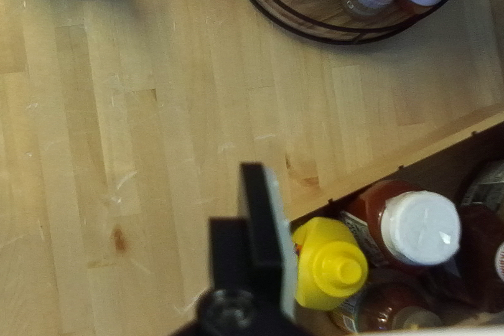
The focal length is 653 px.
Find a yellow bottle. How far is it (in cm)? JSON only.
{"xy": [326, 273], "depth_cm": 45.8}
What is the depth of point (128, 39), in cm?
60.7
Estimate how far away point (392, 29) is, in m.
0.604
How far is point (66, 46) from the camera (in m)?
0.601
